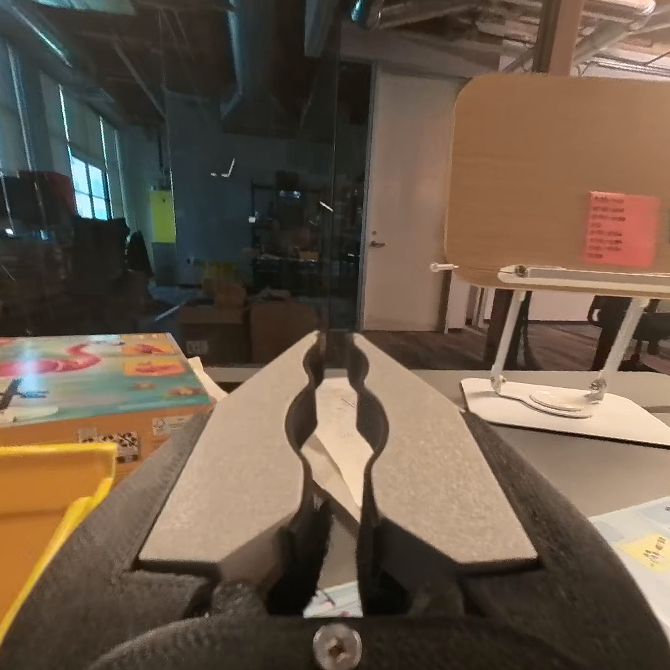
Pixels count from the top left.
Is the colourful toy box at (36, 380) in excess of 20 centimetres from the lens? Reply YES or NO. YES
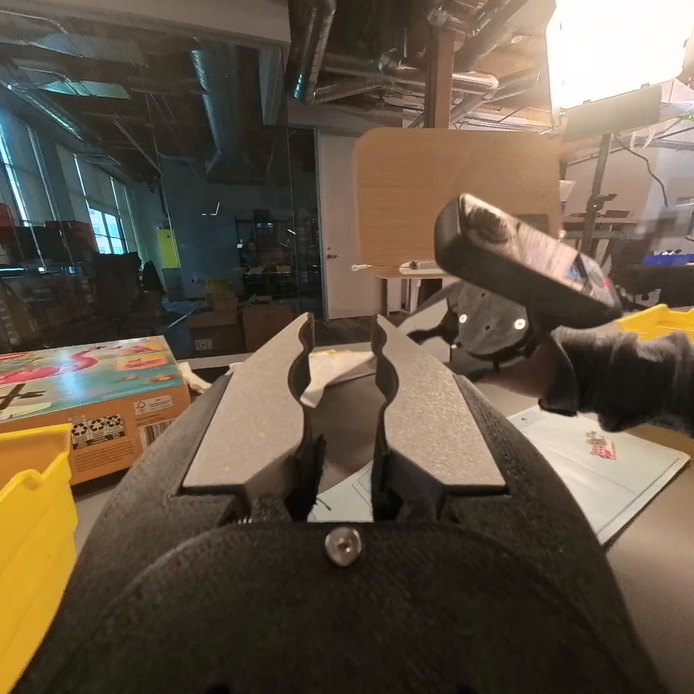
Is the spot at pixel (298, 287) in excess of 900 centimetres from the lens? Reply YES or NO. NO
